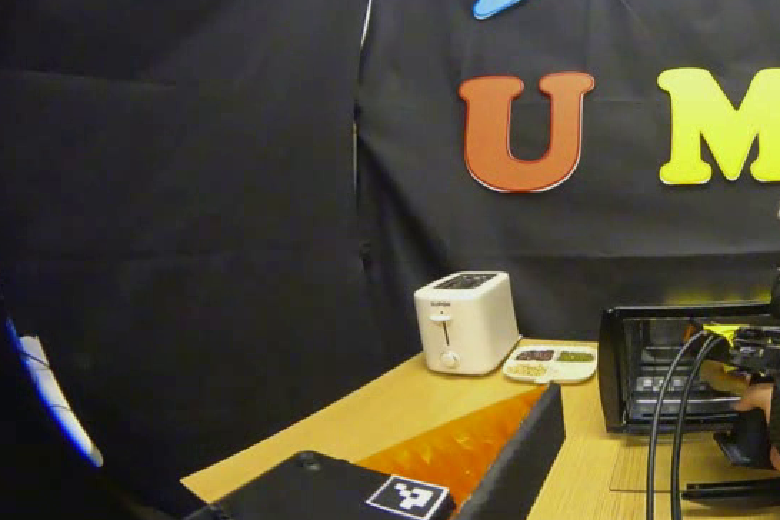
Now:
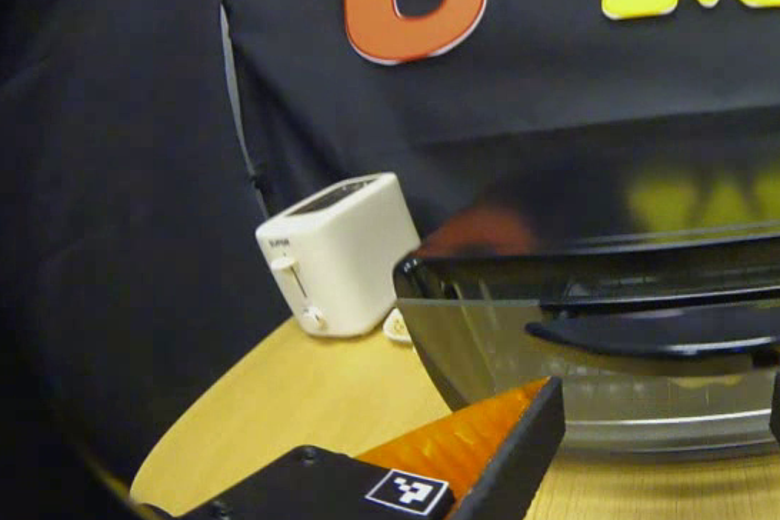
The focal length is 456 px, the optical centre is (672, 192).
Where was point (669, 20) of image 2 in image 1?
[704, 188]
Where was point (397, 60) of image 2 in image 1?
[506, 190]
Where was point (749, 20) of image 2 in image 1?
[758, 190]
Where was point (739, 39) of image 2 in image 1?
[750, 204]
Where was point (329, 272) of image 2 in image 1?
[472, 328]
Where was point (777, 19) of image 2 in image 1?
[778, 190]
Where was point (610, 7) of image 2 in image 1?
[665, 176]
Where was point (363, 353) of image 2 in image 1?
[480, 387]
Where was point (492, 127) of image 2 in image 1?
[573, 250]
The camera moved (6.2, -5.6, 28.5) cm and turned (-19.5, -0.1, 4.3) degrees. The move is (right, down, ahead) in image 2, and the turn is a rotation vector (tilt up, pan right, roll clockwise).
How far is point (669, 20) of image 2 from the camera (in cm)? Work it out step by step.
In image 1: (704, 188)
Lens distortion: too large to triangulate
Depth ≈ 58.8 cm
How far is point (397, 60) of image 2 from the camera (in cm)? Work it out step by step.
In image 1: (506, 190)
Lens distortion: too large to triangulate
Depth ≈ 58.3 cm
